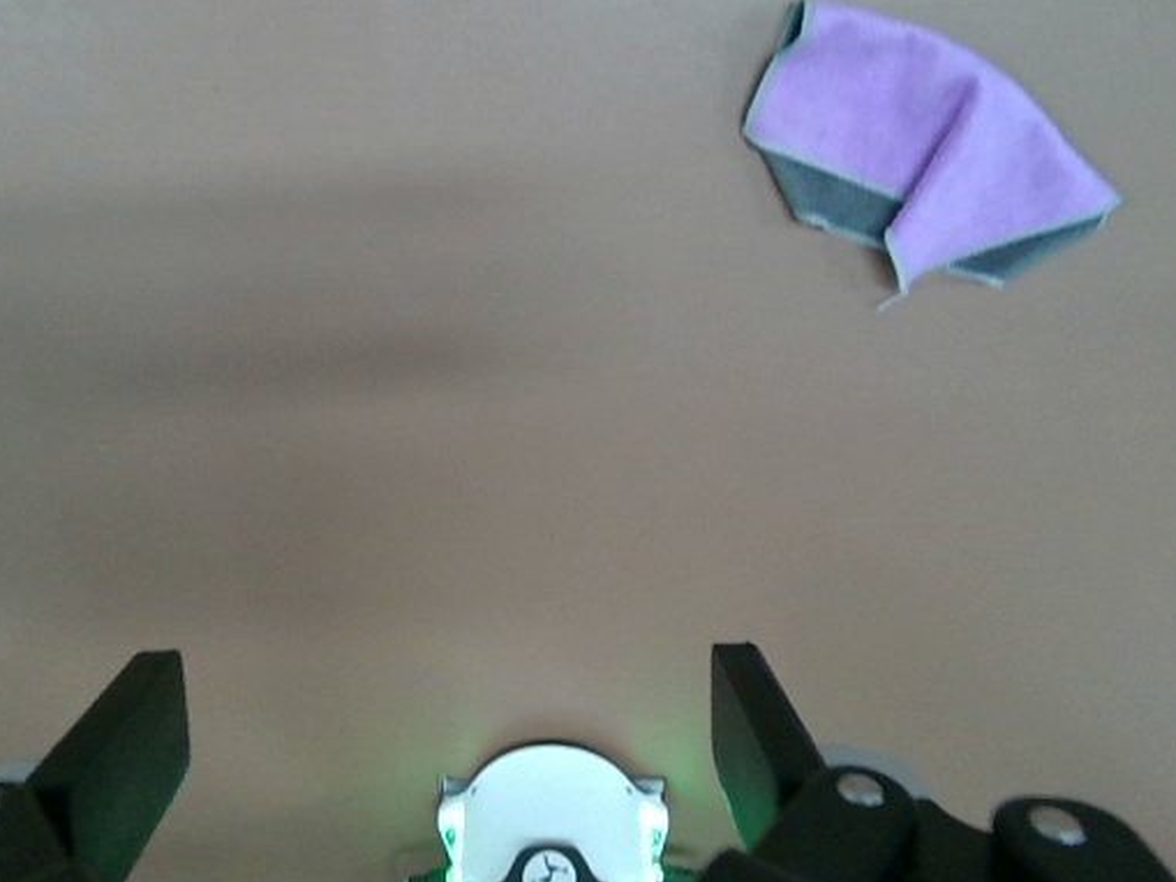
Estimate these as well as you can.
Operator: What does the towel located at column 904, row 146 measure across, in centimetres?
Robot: About 12.5 cm.
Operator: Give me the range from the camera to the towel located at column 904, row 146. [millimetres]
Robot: Close to 550 mm.
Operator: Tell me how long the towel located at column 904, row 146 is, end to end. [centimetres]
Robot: It measures roughly 22.3 cm.
